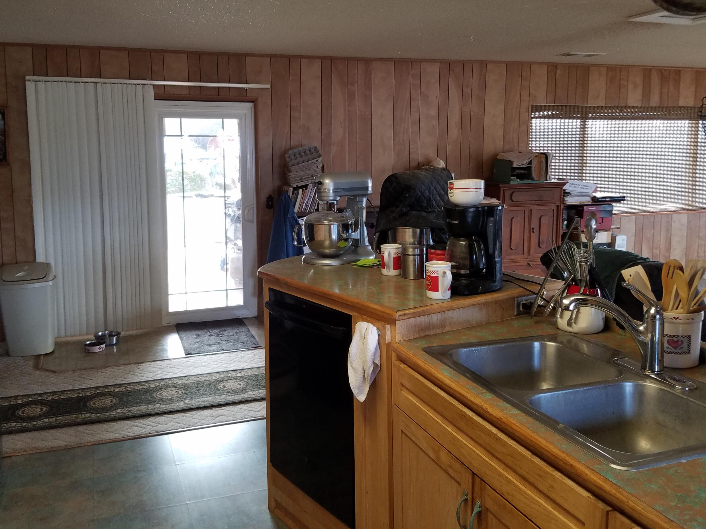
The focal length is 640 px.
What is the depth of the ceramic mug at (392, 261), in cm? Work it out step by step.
Endpoints: (391, 243), (391, 275)
True span: about 13.3 cm
Span in pixels = 275 - 243 = 32 px
Distance from the camera = focal length * true span / span in pixels = 640 * 13.3 / 32 = 266.0 cm
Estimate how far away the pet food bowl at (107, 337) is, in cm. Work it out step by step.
Endpoints: (93, 335), (121, 334)
True span: about 22.6 cm
Span in pixels = sqrt((121 - 93)^2 + (335 - 334)^2) = 28 px
Distance from the camera = focal length * true span / span in pixels = 640 * 22.6 / 28 = 516.6 cm
